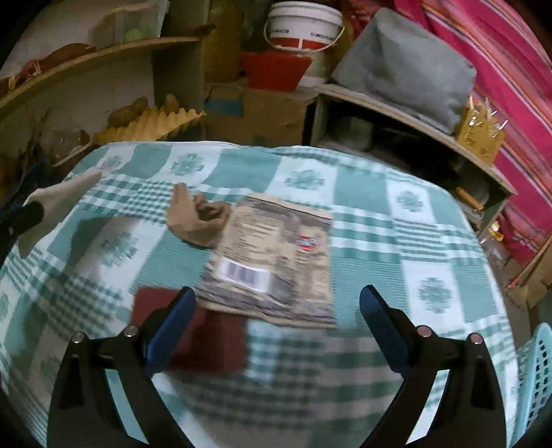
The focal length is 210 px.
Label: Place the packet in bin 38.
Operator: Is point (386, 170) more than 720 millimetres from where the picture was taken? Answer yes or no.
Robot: no
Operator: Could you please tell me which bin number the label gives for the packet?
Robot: The label says the packet goes in bin 38.
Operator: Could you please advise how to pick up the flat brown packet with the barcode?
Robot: Grip it gently by an edge.
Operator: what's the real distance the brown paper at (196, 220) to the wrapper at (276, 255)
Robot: 66 millimetres
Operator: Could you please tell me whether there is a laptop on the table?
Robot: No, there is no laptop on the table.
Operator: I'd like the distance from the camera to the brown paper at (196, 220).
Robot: 155 millimetres
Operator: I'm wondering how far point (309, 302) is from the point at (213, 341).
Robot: 70 millimetres
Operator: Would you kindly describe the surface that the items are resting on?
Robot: They are on a table covered with a green and white checked cloth.
